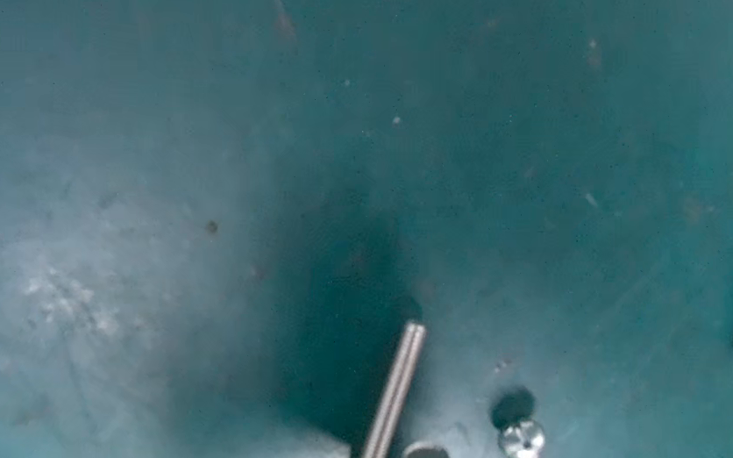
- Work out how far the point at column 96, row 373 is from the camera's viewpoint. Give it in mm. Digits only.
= 105
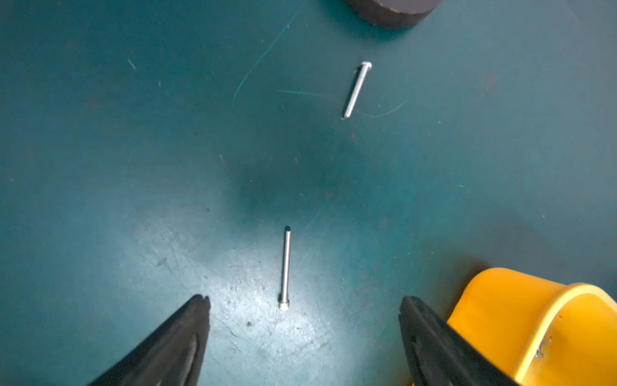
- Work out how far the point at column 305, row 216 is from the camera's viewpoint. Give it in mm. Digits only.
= 166
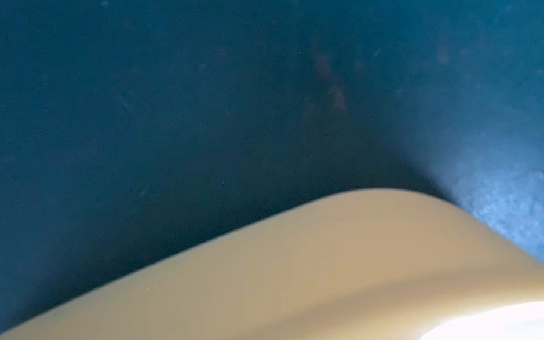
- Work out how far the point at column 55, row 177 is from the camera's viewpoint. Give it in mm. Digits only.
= 95
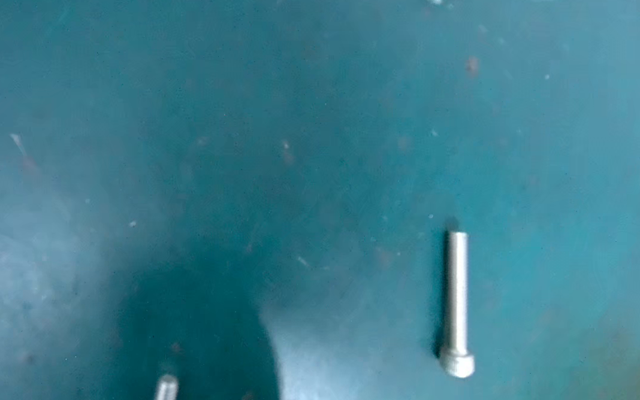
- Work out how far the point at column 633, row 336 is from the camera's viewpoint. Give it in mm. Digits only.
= 134
